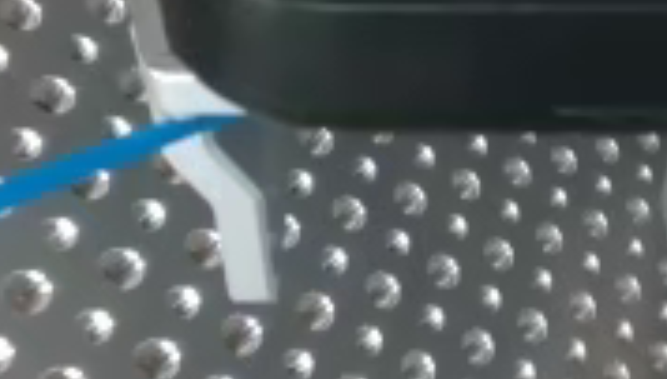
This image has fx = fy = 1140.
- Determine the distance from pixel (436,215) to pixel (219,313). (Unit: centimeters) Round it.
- 7 cm.
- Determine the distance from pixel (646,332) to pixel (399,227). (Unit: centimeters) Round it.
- 8 cm.
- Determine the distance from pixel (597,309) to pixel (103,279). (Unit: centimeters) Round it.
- 14 cm.
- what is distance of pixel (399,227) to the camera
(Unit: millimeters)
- 276 mm.
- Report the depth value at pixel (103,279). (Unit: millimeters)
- 229 mm.
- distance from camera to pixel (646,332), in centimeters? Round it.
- 30 cm.
